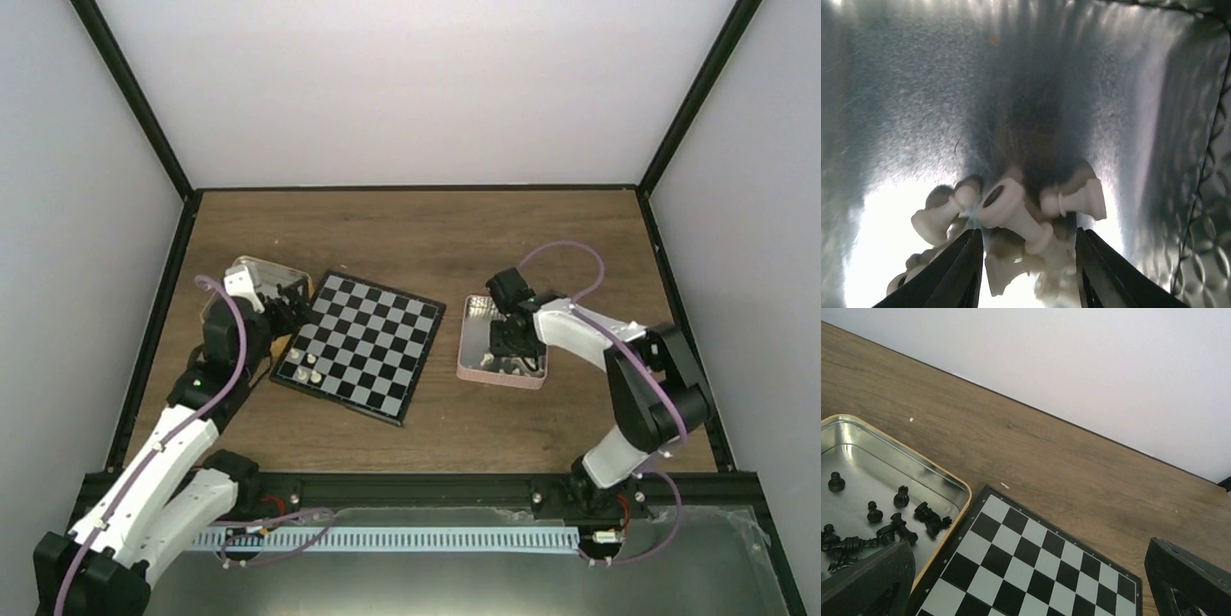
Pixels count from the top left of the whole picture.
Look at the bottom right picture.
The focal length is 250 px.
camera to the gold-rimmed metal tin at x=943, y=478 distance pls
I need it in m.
0.308 m.
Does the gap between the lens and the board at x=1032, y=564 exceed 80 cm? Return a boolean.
False
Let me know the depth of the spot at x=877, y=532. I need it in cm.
26.3 cm.
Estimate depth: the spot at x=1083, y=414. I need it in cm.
62.8 cm.
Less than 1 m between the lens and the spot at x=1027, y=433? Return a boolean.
True
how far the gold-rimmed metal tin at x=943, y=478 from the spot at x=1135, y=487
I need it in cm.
43.4 cm.
